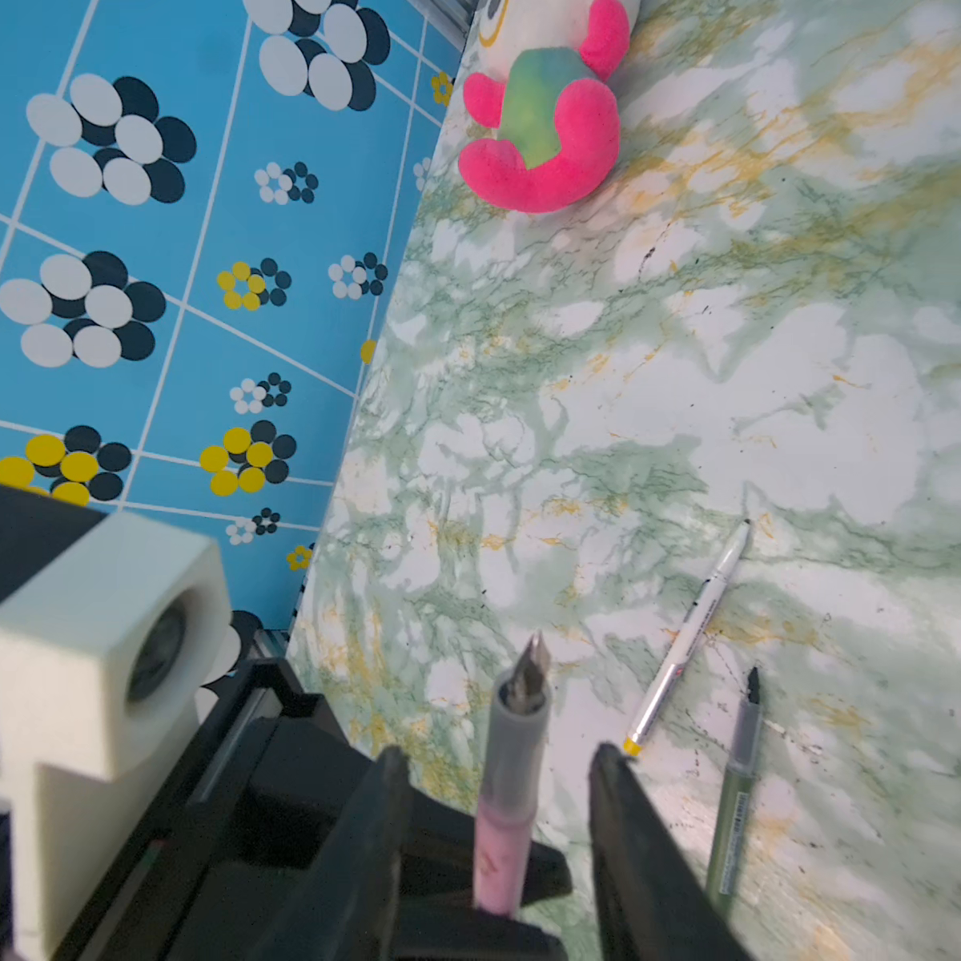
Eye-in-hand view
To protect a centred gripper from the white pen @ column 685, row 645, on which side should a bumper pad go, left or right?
right
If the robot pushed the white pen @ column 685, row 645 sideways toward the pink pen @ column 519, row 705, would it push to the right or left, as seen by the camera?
left
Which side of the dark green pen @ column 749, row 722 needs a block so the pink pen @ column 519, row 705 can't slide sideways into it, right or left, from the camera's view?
left
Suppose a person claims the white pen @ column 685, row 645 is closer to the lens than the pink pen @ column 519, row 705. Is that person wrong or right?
wrong
